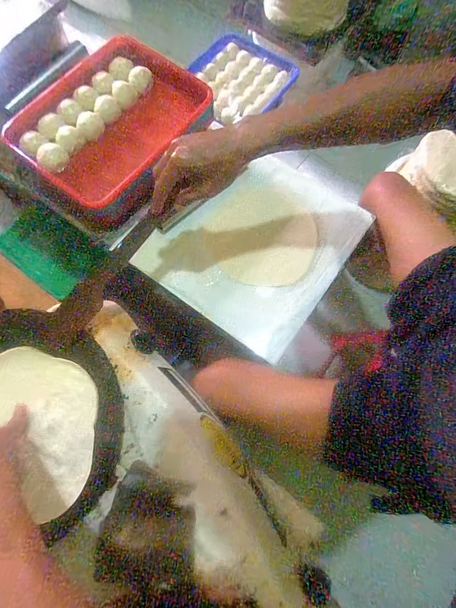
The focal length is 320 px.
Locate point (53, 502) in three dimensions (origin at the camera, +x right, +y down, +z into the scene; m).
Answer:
(-0.221, 0.251, 0.407)

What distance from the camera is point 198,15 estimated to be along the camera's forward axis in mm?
1553

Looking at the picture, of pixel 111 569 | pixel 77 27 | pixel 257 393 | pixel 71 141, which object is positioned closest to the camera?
pixel 111 569

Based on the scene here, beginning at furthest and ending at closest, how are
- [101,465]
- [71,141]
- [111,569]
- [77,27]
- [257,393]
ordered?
1. [77,27]
2. [71,141]
3. [257,393]
4. [101,465]
5. [111,569]

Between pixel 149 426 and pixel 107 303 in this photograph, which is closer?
pixel 149 426

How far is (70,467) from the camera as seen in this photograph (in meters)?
0.424

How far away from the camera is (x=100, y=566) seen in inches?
15.57

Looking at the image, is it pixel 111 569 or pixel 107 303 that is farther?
pixel 107 303

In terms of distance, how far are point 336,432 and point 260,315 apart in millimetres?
246

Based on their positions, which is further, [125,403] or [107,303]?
[107,303]

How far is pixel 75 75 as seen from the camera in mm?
688

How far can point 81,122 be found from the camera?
2.095ft

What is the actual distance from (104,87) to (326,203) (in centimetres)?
52.3

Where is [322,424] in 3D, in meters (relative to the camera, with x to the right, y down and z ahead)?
(0.165, 0.210, 0.561)

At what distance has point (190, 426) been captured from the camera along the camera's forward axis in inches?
20.25

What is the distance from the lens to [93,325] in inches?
20.80

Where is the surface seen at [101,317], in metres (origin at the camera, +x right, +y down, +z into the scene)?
(-0.217, 0.023, 0.553)

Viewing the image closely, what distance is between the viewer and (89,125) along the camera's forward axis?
0.646 metres

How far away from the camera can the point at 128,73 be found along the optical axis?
0.674m

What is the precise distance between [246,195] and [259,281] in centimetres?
18.5

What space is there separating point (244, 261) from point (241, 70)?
613 millimetres

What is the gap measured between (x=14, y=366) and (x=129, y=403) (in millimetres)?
172

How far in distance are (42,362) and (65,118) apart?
0.499m
